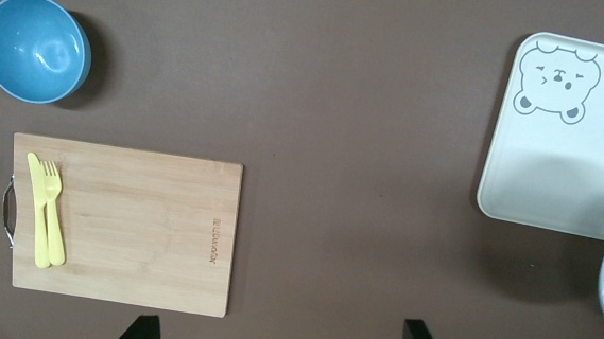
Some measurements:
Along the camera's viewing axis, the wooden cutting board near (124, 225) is 0.605 m out.
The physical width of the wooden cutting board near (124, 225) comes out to 0.328 m.
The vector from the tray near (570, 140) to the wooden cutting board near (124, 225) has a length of 0.660 m.
